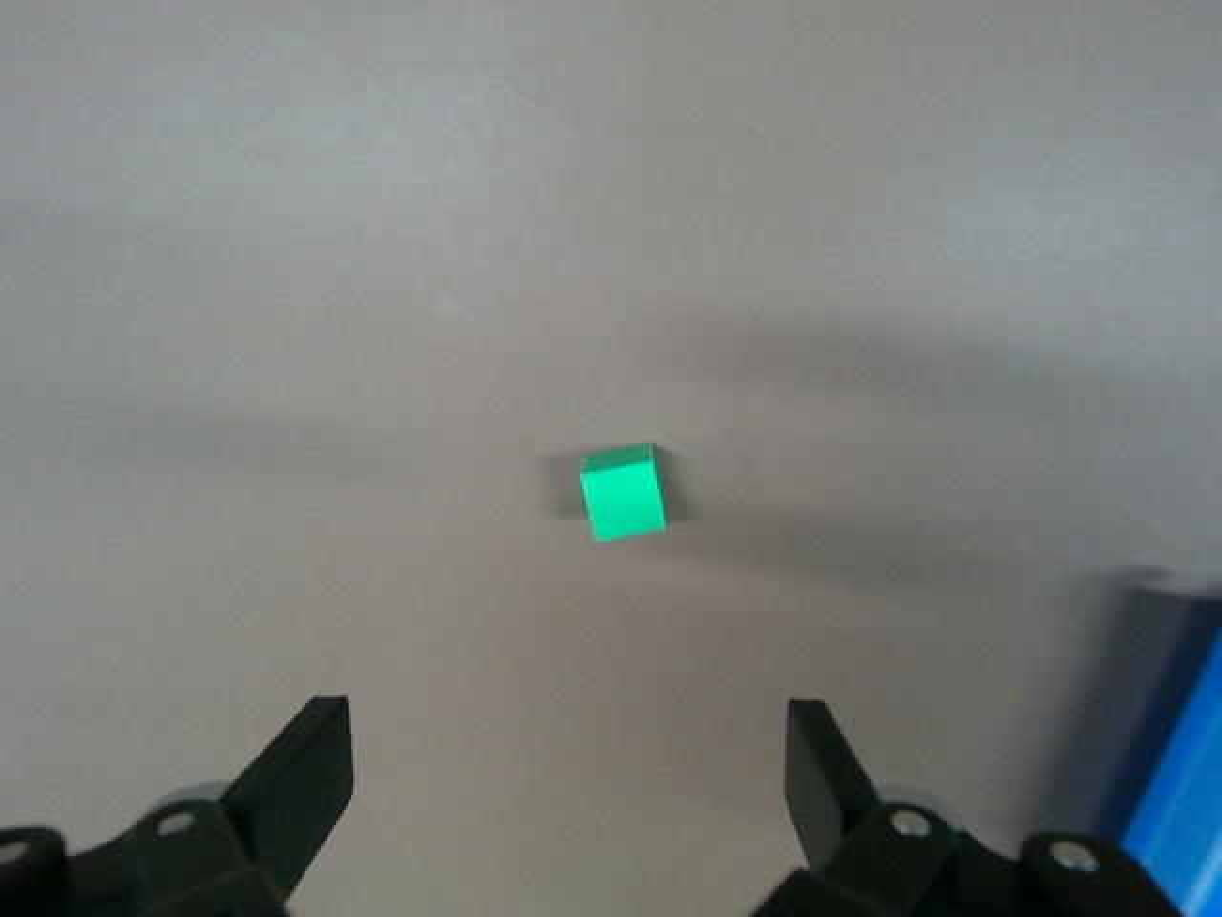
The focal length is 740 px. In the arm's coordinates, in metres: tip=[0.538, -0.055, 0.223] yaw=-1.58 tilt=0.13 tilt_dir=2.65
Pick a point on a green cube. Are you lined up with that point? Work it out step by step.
Green cube: at (621, 486)
Where the gripper would land: (620, 513)
Gap right in the image ≈ 0.001 m
Gap up in the image ≈ 0.013 m
Image right, in the arm's axes = (cos(yaw), sin(yaw)) = (cos(-1.58), sin(-1.58)) = (-0.009, -1.000)
Image up, in the arm's axes = (-sin(yaw), cos(yaw)) = (1.000, -0.009)
Move = gap right · image right + gap up · image up = 0.001 · (-0.009, -1.000) + 0.013 · (1.000, -0.009) = (0.013, -0.001) m
Target = tip + move = (0.538, -0.055) + (0.013, -0.001) = (0.551, -0.056) m
Distance to move = √(0.013² + (-0.001)²) = 0.013 m
Lined up (within 0.02 m)? 0.013 < 0.02, so yes
